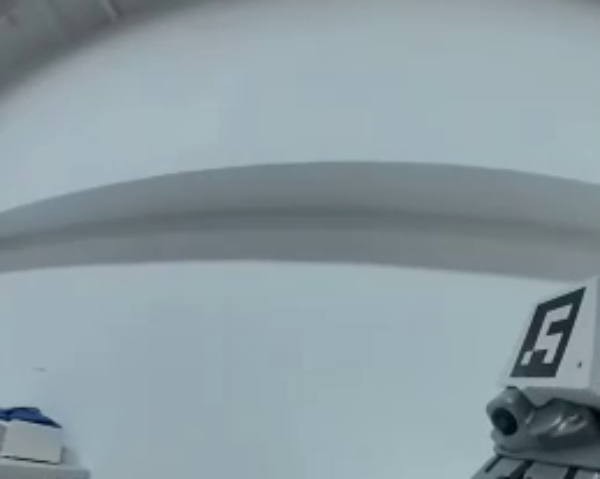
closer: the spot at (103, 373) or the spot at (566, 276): spot at (566, 276)
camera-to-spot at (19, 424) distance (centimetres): 58.1
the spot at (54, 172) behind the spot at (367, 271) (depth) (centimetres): 33.6
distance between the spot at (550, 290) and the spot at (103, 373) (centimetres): 110.8
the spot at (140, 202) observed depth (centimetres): 102.4
